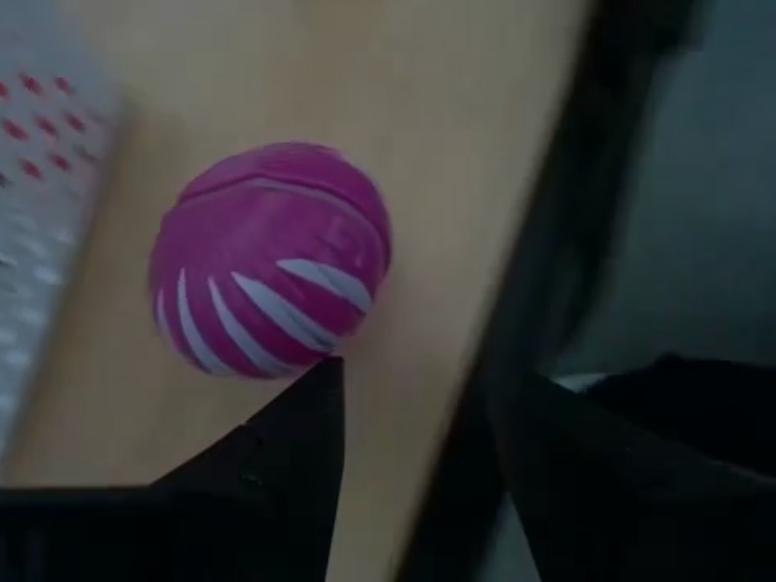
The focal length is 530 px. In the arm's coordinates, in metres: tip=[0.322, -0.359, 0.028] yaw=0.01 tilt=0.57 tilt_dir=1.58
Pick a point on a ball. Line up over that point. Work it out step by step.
Ball: at (272, 253)
Spot straight below the gripper: (410, 393)
Offset right in the picture ≈ -0.028 m
Offset up in the picture ≈ 0.024 m
Picture right, in the arm's axes = (cos(yaw), sin(yaw)) = (cos(0.01), sin(0.01)) = (1.000, 0.010)
Picture up, in the arm's axes = (-sin(yaw), cos(yaw)) = (-0.010, 1.000)
Move = offset right × picture right + offset up × picture up = -0.028 × (1.000, 0.010) + 0.024 × (-0.010, 1.000) = (-0.028, 0.024) m
New position = tip + move = (0.322, -0.359) + (-0.028, 0.024) = (0.294, -0.335) m
Distance to move = √((-0.028)² + 0.024²) = 0.037 m
Lined up to begin with (within 0.02 m)? 0.037 ≥ 0.02, so no
